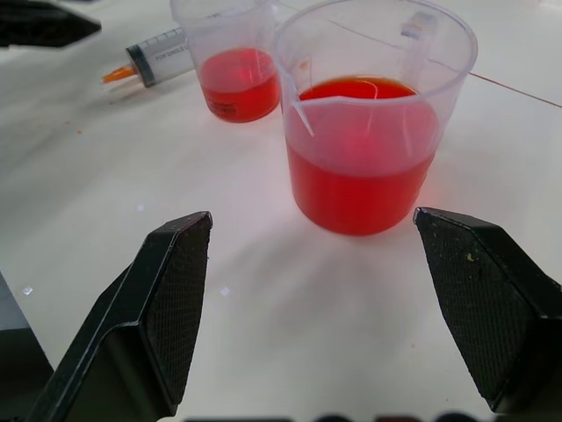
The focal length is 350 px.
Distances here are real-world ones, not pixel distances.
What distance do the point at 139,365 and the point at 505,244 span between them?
7.4 centimetres

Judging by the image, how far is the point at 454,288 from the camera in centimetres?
8.1

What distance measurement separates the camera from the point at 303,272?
20.1 cm

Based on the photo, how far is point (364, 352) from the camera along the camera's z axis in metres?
0.166

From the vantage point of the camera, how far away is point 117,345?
0.057m

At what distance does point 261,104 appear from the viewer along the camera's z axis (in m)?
0.282

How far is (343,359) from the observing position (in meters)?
0.166

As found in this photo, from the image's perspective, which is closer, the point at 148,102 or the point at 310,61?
the point at 310,61

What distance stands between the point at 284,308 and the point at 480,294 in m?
0.128

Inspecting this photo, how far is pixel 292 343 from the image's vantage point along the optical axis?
174mm

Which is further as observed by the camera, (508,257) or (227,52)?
(227,52)

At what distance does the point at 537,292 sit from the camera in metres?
0.060

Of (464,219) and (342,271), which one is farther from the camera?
(342,271)

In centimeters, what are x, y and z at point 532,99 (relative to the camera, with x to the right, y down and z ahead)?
(20.7, -8.8, 27.6)

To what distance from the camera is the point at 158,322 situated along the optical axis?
0.062m

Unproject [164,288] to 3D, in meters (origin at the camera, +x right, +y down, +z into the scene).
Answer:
(-0.021, 0.015, 0.065)

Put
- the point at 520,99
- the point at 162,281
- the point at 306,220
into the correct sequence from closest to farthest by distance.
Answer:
the point at 162,281 < the point at 306,220 < the point at 520,99

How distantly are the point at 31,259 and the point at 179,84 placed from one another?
19.6 centimetres

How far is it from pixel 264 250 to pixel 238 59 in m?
0.140

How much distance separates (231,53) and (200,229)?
19.6 centimetres

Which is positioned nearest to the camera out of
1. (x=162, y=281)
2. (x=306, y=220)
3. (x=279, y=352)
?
(x=162, y=281)

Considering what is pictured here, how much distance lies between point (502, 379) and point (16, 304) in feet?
0.823

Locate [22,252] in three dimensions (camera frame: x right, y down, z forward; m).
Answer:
(-0.172, 0.029, 0.232)
